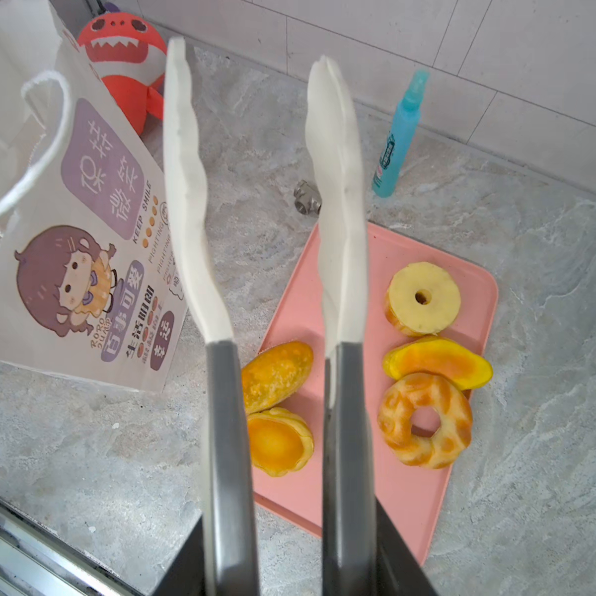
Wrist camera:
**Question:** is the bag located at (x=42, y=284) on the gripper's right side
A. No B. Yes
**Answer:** A

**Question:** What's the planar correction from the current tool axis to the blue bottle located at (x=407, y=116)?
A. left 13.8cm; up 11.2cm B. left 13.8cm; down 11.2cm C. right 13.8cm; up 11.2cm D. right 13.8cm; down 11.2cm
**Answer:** C

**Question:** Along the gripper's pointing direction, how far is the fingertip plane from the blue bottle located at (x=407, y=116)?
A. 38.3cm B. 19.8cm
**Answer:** A

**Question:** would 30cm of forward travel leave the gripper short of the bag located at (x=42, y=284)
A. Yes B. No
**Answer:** B

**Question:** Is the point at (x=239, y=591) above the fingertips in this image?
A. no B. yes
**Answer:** A

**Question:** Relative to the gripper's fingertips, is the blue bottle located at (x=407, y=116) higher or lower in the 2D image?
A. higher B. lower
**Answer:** A

